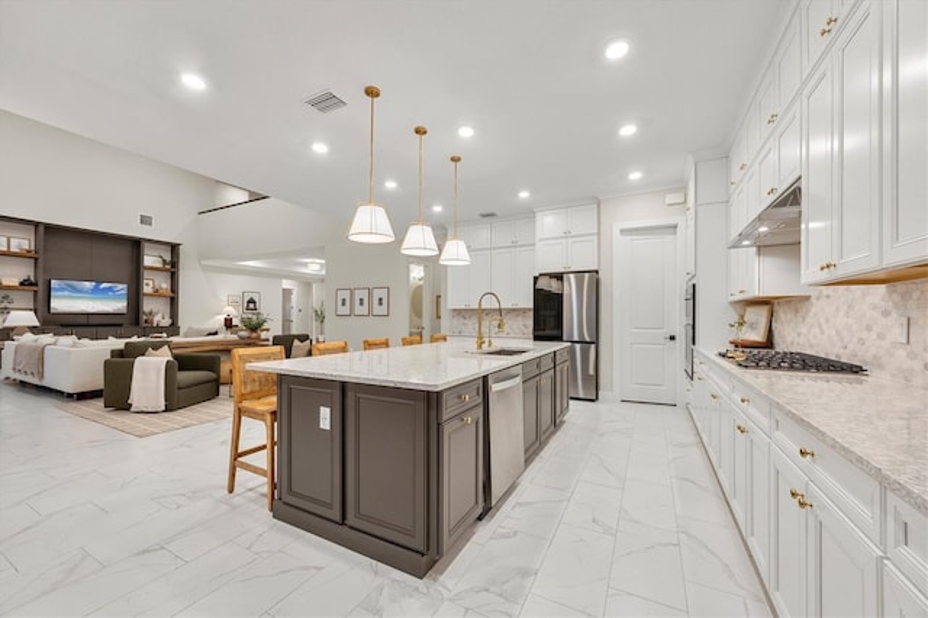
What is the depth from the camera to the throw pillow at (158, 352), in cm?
495.3
